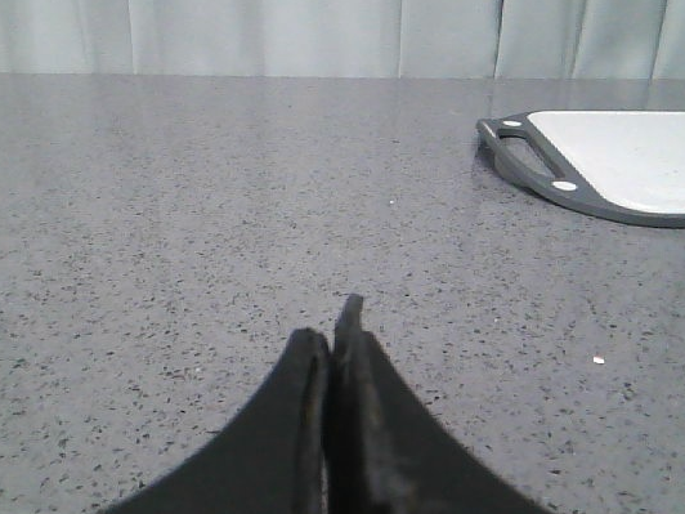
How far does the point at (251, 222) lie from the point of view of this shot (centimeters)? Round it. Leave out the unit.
37
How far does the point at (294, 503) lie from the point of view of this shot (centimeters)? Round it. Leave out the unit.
6
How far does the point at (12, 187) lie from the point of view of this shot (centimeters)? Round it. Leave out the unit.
42
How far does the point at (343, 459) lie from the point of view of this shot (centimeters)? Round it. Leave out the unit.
10
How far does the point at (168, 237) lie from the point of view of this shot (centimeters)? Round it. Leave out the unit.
35
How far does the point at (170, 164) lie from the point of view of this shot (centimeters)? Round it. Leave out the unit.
47
